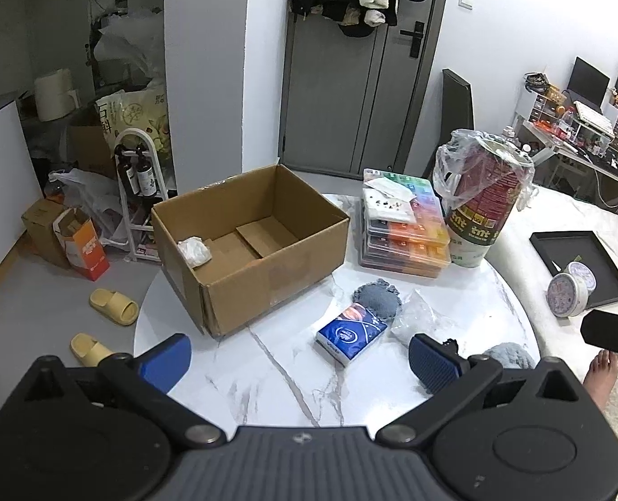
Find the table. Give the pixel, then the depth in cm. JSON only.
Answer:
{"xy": [287, 374], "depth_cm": 35.2}

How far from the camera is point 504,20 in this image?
1277mm

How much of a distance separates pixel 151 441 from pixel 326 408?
1.013 ft

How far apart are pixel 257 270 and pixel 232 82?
0.74 metres

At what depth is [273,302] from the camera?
0.39 metres

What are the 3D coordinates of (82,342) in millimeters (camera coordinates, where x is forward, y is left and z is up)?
(983, 825, -331)

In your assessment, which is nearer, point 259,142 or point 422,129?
point 259,142

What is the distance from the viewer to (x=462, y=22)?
1.35 m

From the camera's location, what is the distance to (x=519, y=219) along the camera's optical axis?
113.3cm

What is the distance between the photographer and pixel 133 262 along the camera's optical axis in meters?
1.34

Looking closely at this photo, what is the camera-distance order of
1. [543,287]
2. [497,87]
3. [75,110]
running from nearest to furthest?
[543,287]
[75,110]
[497,87]

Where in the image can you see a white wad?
(194,250)

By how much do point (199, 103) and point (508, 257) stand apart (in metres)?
1.10

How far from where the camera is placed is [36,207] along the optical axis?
3.785 ft

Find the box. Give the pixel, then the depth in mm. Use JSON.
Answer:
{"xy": [256, 244], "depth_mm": 484}

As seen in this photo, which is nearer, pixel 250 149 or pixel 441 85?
pixel 250 149

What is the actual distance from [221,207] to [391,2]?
1409mm

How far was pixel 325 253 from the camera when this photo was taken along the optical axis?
40.8cm

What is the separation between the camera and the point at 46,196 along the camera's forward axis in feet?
4.49

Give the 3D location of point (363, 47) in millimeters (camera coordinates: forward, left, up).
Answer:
(1535, -294, 1084)
